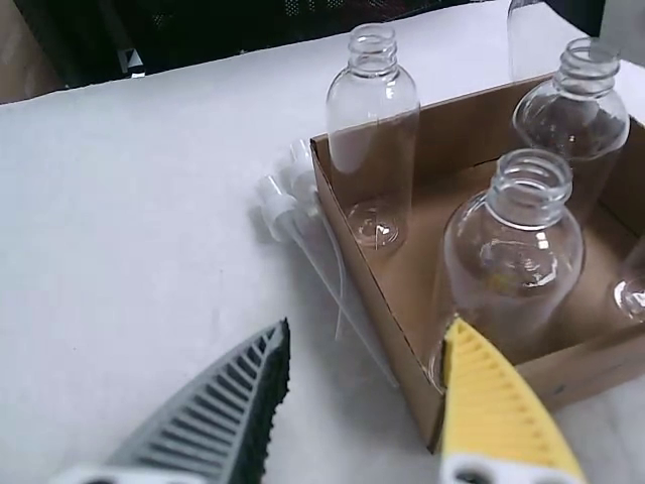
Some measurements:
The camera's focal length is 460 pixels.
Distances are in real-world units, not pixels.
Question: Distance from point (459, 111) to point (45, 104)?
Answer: 27.7 centimetres

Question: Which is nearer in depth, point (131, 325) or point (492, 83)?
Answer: point (131, 325)

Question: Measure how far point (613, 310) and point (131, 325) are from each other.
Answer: 22.0 centimetres

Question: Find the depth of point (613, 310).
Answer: 20.6 centimetres

